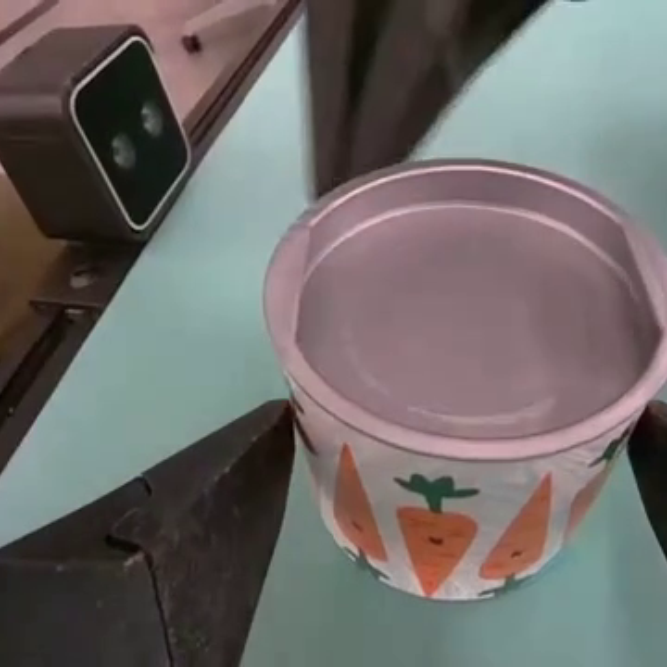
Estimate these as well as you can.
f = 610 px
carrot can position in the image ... 473,371
